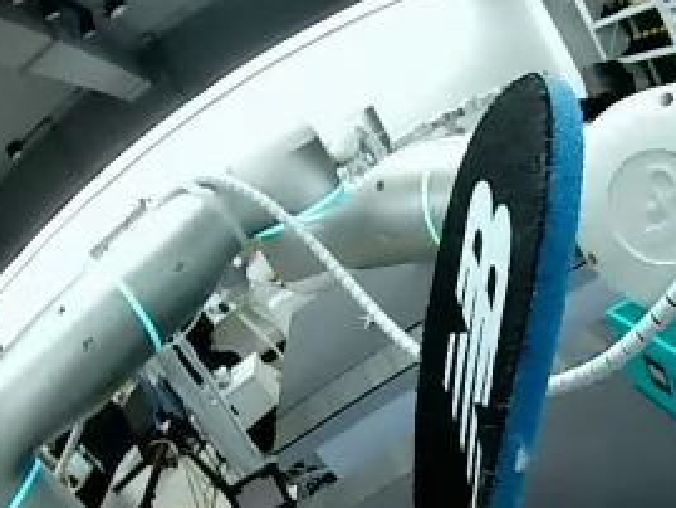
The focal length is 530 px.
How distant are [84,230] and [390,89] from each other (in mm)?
3072

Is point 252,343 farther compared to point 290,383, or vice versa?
point 252,343

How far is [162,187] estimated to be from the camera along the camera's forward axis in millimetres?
4715

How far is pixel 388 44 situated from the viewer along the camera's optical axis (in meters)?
4.562

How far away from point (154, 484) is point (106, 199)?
3.555 m

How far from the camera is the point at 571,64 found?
4.431 meters

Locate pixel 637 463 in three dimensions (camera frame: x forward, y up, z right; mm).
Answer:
(565, -263, 386)

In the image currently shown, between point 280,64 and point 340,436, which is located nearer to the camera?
point 340,436

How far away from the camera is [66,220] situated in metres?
4.707

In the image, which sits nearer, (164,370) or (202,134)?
(164,370)

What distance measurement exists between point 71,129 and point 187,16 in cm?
143.3

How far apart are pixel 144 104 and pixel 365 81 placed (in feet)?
6.570

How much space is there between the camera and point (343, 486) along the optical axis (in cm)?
95.7

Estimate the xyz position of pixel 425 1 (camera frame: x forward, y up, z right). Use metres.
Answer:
(4.519, 2.395, 0.628)

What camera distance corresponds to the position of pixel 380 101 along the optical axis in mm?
4599

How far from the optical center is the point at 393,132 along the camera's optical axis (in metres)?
4.626

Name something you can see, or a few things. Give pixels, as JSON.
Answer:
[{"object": "insole", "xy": [483, 345]}]

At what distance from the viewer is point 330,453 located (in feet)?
4.042
